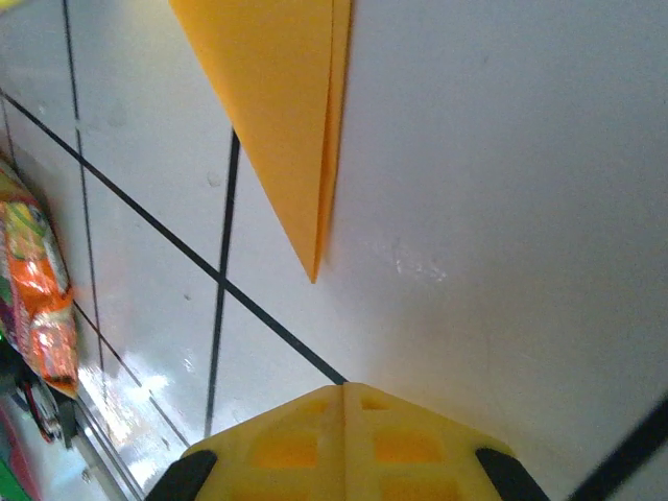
The range from the camera to the spot at pixel (91, 343) is 241 millimeters.
Measured from the camera, the closer of the spot at pixel (40, 183) and the spot at pixel (80, 468) is the spot at pixel (40, 183).
Relative to the camera, the spot at pixel (200, 118) sits at a depth of 111 millimeters.
The z-distance from the camera to the spot at pixel (137, 469) is 249 millimeters.
